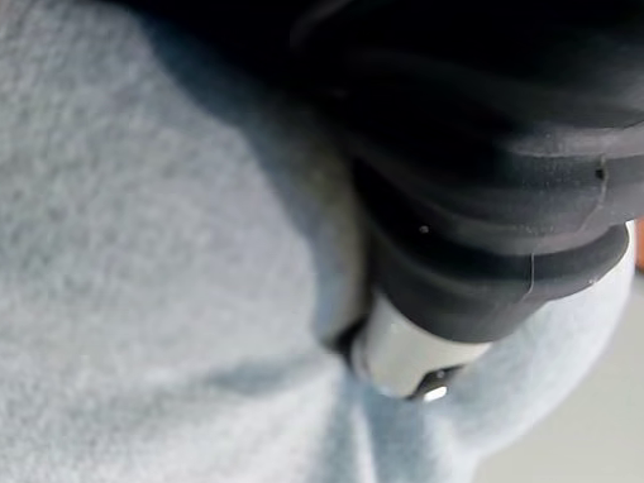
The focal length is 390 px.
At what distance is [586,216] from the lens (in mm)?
68

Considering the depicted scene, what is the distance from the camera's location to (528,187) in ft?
0.217

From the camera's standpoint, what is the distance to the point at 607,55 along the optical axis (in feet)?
0.191

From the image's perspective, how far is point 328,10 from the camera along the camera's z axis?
71 millimetres

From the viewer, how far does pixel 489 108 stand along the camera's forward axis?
6.7 centimetres

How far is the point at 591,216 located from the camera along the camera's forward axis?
0.068 m

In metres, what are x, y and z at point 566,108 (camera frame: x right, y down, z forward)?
(0.036, -0.020, 0.064)

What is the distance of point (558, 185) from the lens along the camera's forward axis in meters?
0.067

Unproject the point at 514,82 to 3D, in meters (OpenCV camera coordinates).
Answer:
(0.029, -0.023, 0.064)

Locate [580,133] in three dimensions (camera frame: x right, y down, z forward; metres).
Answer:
(0.040, -0.017, 0.066)

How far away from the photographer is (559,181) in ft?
0.220

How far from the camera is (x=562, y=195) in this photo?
6.7 cm
